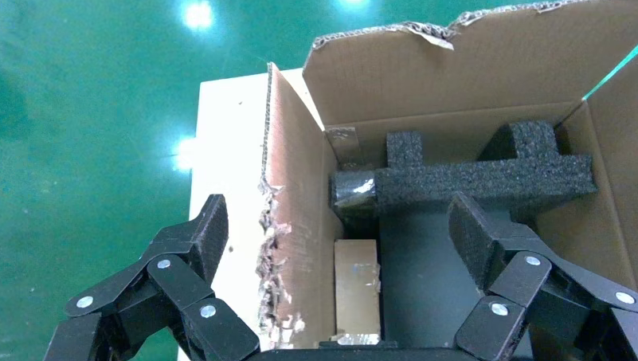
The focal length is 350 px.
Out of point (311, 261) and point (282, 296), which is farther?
point (311, 261)

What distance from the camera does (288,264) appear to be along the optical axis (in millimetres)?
268

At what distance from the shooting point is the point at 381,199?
1.306 ft

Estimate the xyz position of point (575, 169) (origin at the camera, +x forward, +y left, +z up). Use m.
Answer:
(0.369, -0.274, 0.012)

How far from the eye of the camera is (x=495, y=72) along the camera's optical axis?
333 mm

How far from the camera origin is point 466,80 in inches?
13.51

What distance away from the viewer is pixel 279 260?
9.84 inches

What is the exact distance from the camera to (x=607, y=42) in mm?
298

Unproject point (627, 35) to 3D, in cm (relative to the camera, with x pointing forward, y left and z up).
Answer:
(29.0, -25.5, 12.0)

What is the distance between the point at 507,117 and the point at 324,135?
219mm

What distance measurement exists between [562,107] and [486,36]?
172mm

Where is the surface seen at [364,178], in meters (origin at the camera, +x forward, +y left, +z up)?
(0.407, -0.053, 0.003)

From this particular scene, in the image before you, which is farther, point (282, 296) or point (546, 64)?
point (546, 64)

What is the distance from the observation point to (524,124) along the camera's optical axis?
40.6 cm

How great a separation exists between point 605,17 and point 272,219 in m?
0.30

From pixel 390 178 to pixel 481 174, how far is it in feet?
0.32

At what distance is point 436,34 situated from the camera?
288 mm

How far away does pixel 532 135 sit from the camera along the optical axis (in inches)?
15.80

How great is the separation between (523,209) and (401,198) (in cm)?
16.9

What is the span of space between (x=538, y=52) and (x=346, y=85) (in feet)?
0.57
